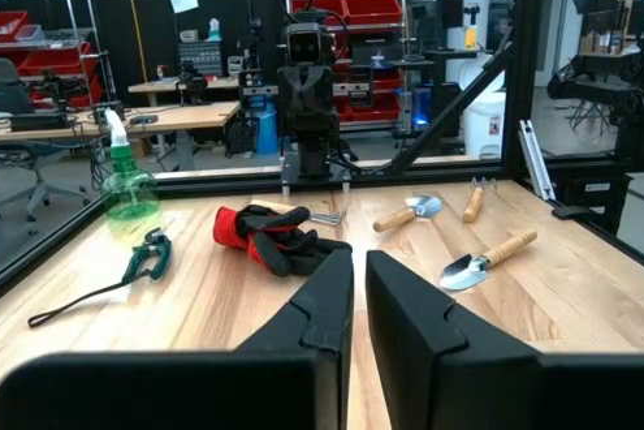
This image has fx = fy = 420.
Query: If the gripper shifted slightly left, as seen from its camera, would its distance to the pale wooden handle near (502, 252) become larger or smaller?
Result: larger
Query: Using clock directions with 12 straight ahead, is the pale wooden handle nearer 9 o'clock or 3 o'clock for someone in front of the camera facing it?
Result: 9 o'clock
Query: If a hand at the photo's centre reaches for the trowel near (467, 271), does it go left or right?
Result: right
